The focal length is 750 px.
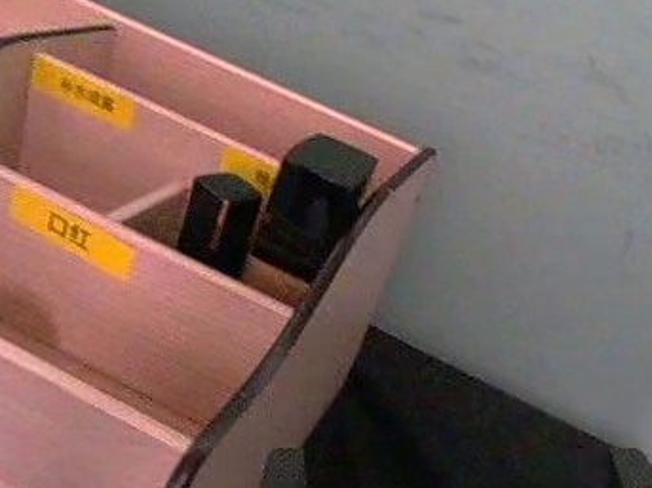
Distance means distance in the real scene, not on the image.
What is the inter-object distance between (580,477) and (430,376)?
0.316ft

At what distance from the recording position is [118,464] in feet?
0.716

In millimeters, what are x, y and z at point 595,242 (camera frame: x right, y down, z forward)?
(147, -1, 394)

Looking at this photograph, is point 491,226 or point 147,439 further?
point 491,226

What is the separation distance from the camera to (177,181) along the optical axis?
0.320m

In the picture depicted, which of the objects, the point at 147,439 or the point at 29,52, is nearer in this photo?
the point at 147,439

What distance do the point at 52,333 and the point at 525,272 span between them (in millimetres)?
248

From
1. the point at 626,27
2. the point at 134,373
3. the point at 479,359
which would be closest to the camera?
the point at 134,373

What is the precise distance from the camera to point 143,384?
28.4 centimetres

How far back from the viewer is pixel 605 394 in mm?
421

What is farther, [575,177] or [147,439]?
[575,177]

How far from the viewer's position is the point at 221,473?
0.741 feet

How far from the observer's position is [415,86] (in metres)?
0.407

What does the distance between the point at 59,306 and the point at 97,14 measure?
0.516ft

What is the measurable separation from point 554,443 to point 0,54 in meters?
0.323

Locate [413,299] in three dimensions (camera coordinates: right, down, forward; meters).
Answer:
(0.053, 0.033, 0.450)

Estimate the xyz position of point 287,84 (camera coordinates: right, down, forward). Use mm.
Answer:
(-21, -92, 438)

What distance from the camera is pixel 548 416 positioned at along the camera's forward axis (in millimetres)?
417

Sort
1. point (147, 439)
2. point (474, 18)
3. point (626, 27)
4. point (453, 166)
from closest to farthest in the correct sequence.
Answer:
1. point (147, 439)
2. point (626, 27)
3. point (474, 18)
4. point (453, 166)

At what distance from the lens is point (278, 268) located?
0.269m

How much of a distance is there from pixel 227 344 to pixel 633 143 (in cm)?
23.6

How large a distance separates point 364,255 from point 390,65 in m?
0.164

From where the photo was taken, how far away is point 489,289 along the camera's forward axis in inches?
16.89
